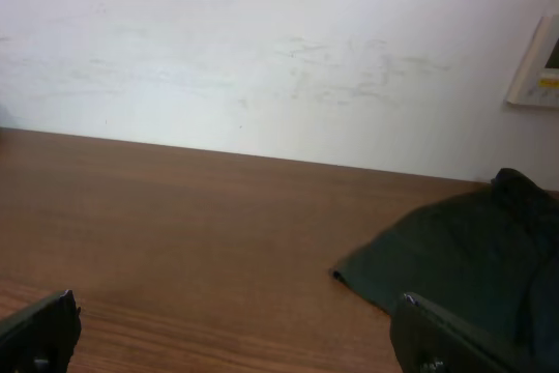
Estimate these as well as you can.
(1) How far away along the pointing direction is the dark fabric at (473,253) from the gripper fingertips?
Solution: 0.259 metres
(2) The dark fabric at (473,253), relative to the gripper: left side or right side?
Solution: right
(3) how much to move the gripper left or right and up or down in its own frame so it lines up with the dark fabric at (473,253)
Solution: 0.284 metres to the right, 0.168 metres down
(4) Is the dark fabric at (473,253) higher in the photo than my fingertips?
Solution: yes
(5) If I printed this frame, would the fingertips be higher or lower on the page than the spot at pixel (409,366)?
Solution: higher
